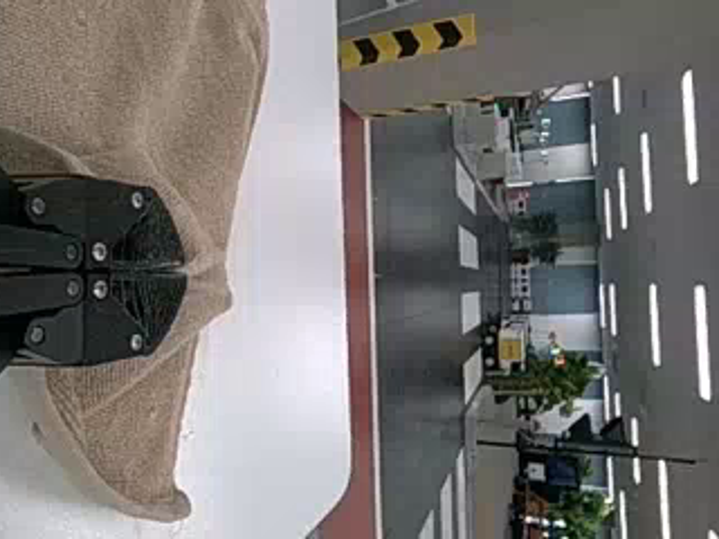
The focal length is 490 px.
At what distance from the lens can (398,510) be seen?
3504 mm

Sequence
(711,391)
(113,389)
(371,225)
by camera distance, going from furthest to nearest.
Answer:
(711,391) > (371,225) > (113,389)

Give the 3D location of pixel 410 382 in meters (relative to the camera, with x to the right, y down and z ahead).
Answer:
(0.409, 0.924, 3.996)

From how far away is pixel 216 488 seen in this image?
0.330 meters

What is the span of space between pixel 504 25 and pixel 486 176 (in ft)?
20.808

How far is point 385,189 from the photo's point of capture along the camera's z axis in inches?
138.75

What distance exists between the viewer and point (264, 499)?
1.258 ft

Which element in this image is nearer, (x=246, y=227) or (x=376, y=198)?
(x=246, y=227)

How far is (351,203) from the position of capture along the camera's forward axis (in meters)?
2.870

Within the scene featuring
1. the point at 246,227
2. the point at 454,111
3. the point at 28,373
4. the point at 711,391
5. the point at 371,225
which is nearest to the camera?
the point at 28,373

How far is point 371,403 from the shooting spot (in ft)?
10.083

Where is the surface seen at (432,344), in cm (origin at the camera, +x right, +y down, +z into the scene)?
(72.4, 74.8, 489.0)

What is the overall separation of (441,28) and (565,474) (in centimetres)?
1229.9

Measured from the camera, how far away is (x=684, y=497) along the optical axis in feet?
20.789

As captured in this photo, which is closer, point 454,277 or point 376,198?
point 376,198

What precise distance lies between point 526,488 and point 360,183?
1127.2cm

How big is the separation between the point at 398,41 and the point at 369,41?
136 mm

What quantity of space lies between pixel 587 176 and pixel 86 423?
1277.4cm

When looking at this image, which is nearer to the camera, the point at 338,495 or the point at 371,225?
the point at 338,495

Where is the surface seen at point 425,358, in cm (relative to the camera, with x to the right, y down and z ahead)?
(61.4, 82.6, 457.3)

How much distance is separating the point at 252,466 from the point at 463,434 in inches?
254.83

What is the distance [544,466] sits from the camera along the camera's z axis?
1197.0cm

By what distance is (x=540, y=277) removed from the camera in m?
12.113
